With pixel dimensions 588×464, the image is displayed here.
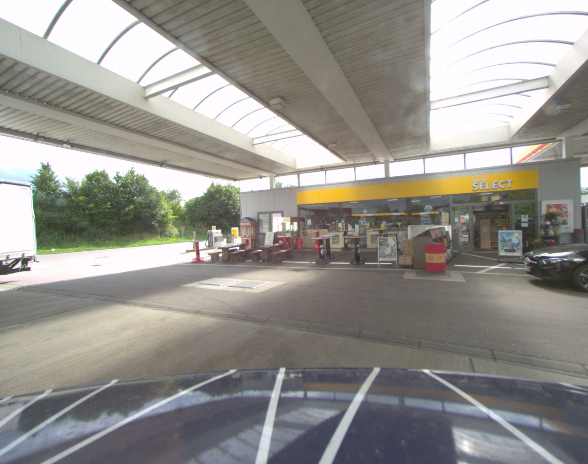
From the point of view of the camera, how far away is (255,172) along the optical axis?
16312 millimetres

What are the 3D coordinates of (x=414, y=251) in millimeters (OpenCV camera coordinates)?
(4076, 669, 9694)

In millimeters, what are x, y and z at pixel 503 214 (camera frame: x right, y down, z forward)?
(12903, -1084, 17835)

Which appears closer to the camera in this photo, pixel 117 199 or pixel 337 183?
pixel 337 183

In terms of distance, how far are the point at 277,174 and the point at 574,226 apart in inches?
564

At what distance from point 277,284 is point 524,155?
1729cm

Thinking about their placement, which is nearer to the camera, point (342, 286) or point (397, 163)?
point (342, 286)

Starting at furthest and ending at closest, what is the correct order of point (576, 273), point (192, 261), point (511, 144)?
point (192, 261) > point (511, 144) > point (576, 273)

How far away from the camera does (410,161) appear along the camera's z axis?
14907 millimetres

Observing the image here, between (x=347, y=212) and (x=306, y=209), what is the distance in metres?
5.77

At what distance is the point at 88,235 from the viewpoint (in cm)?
2672

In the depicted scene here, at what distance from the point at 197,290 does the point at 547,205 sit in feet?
47.3

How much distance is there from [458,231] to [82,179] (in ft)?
106

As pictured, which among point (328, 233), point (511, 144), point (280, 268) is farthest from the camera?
point (328, 233)

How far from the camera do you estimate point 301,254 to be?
51.9ft

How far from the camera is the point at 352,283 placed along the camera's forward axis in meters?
8.36

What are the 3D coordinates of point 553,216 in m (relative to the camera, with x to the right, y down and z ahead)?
(10.69, -0.64, 12.01)

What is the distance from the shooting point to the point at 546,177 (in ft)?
40.5

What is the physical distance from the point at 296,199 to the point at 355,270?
775 cm

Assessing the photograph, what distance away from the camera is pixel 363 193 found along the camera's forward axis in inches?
614

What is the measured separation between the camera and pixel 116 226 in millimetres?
29463

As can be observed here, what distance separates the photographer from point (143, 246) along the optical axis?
1101 inches

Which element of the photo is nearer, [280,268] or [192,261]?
[280,268]
